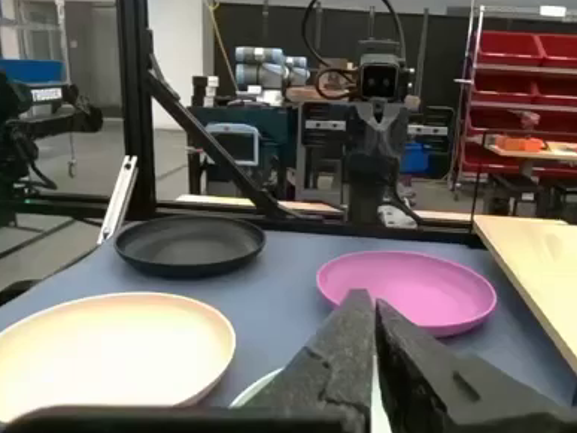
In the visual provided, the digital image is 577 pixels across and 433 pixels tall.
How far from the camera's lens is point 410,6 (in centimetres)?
459.4

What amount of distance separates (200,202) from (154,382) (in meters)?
0.501

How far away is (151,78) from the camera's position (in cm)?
72.6

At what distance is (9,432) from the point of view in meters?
0.038

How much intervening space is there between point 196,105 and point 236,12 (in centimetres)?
223.6

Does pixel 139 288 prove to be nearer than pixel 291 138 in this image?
Yes

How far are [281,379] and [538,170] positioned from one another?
338.5 centimetres

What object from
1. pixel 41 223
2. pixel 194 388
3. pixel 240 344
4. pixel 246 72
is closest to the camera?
pixel 194 388

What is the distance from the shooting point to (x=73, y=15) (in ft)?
14.920

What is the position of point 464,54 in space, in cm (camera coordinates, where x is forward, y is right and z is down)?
(443.7, 164.9, -151.3)

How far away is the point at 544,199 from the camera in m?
2.777

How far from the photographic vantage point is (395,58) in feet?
1.913

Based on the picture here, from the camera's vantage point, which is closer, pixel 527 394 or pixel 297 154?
pixel 527 394

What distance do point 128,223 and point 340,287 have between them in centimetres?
39.4

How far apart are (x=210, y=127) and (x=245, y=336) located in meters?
2.382

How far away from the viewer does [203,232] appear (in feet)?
2.339

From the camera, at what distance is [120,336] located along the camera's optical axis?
44.0cm

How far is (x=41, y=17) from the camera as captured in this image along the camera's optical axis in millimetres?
4247

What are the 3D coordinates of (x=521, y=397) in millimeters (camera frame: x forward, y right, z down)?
(58, 29, 23)

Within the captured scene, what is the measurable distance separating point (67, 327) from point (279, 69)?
2.496 meters

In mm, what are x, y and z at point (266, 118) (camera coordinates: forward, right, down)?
(2737, -120, -547)

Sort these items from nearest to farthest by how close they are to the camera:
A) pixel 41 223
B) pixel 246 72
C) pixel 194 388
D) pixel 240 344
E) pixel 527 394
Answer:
pixel 527 394, pixel 194 388, pixel 240 344, pixel 246 72, pixel 41 223

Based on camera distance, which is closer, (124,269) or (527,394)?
(527,394)
